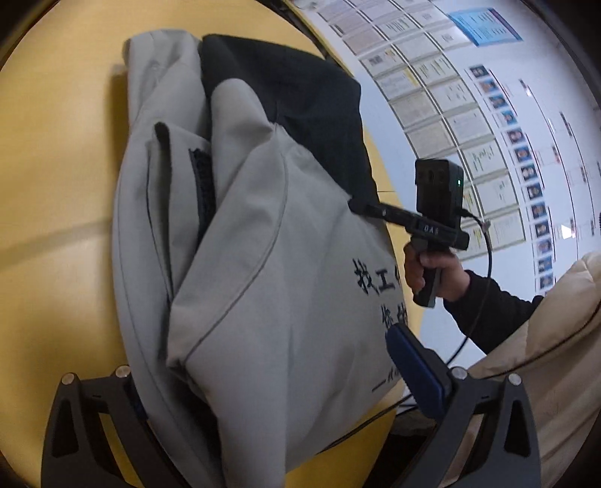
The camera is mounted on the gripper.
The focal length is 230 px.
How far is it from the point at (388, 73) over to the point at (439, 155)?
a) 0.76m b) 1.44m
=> a
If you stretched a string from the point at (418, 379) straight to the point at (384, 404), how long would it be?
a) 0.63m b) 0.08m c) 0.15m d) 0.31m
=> d
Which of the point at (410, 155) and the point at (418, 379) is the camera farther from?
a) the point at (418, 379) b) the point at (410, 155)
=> b
